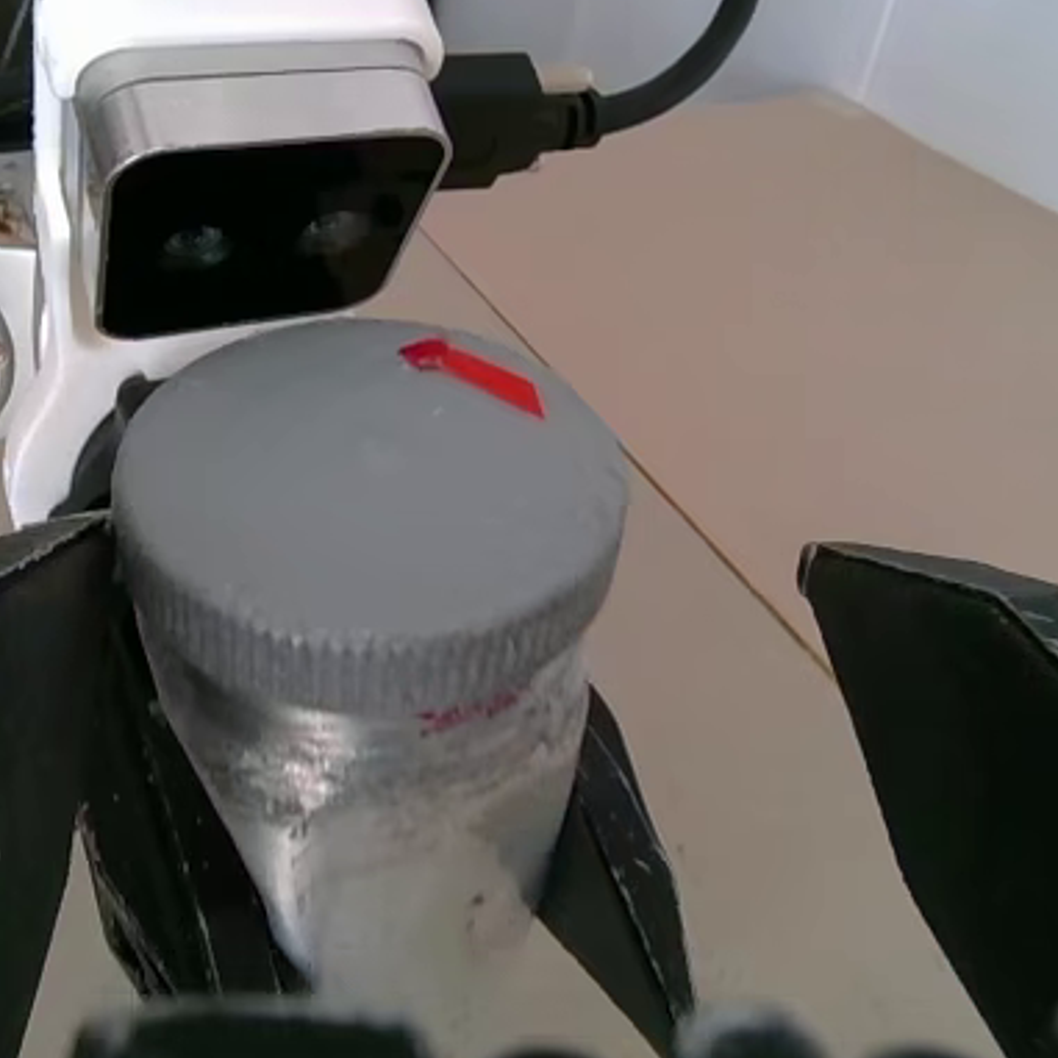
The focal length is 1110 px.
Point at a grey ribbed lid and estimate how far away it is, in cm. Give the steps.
Position in the image: (359, 537)
Edges: (114, 481), (614, 552)
Size in the image = √((614 − 114)² + (552 − 481)²) = 505 px
Physical size ≈ 4.5 cm
Distance from the camera = focal length × physical size ÷ size in the image = 1110 × 4.5 ÷ 505 = 9.9 cm
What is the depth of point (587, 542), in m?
0.091
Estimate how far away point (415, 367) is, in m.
0.118
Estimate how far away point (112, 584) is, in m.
0.090
